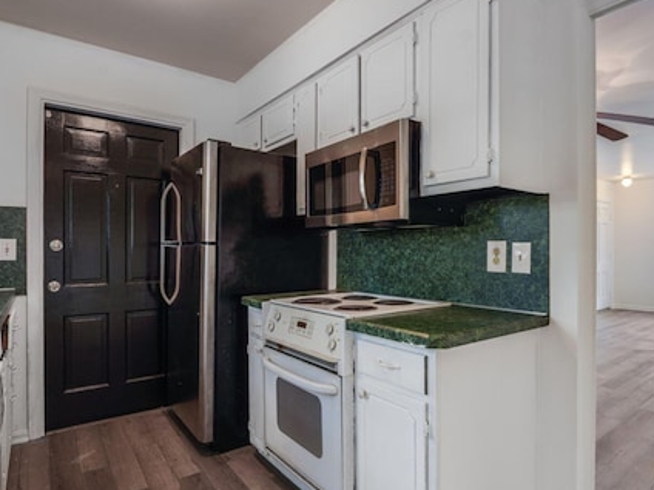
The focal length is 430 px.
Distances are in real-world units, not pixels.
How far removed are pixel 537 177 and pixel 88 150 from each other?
278 cm

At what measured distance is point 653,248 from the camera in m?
7.14

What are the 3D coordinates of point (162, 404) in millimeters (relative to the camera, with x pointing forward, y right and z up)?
(3166, -1162, -1153)

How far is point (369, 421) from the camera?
152 cm

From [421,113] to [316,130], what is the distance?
2.68ft

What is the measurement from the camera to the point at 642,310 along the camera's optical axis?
23.9ft

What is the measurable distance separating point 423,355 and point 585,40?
4.36 ft

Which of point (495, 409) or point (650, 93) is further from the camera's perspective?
point (650, 93)

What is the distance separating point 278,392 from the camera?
2080mm

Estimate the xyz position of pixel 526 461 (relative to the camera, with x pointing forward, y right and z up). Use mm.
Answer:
(1558, 775, -838)

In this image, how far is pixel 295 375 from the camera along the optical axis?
1.90 m

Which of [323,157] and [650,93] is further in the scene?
[650,93]

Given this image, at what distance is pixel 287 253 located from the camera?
8.67ft

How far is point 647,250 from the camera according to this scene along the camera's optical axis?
7210 mm

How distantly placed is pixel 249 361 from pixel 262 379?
219 mm

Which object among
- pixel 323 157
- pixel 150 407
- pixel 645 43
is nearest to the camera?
pixel 323 157

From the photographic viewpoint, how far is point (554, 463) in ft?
5.08

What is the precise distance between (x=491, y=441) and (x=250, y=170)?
6.04 ft

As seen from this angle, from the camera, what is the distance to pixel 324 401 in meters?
1.72

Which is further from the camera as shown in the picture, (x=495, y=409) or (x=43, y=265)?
(x=43, y=265)

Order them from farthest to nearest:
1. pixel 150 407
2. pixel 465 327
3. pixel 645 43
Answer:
pixel 150 407 > pixel 645 43 > pixel 465 327

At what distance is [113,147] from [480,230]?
2513 mm

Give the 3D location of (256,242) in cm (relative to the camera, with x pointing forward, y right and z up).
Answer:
(253, -39, 1)
